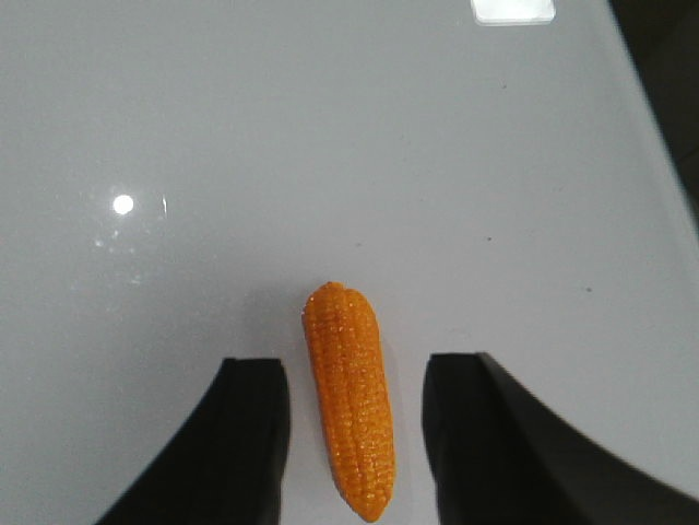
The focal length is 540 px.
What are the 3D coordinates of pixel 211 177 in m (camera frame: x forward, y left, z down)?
(0.407, 0.102, -0.054)

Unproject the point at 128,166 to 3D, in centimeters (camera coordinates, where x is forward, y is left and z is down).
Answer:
(40.6, 16.3, -6.2)

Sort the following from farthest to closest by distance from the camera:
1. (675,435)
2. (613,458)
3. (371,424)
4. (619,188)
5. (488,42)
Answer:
1. (488,42)
2. (619,188)
3. (675,435)
4. (371,424)
5. (613,458)

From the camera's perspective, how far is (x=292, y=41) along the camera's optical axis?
0.46 metres

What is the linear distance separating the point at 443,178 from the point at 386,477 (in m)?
0.22

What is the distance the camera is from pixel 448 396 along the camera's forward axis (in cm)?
10.0

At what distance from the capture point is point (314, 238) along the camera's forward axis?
0.40 m

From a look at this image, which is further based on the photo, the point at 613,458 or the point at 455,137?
the point at 455,137

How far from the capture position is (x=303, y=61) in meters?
0.46

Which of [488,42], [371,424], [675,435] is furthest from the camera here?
[488,42]

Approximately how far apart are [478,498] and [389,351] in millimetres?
291

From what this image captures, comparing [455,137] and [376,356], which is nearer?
[376,356]

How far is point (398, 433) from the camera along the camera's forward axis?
350 millimetres

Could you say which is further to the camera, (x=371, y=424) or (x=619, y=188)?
(x=619, y=188)

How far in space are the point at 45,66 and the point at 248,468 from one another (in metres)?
0.46

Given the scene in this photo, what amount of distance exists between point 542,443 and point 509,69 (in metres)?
0.44

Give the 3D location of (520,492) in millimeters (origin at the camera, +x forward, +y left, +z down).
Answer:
(78, -25, 35)

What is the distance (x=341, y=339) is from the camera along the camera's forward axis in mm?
327

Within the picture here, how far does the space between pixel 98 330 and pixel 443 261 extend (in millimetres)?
243

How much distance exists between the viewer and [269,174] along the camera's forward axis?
0.41 meters

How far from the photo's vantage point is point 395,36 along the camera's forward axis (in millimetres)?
474

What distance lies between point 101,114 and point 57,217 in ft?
0.29

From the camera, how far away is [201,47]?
45.2cm
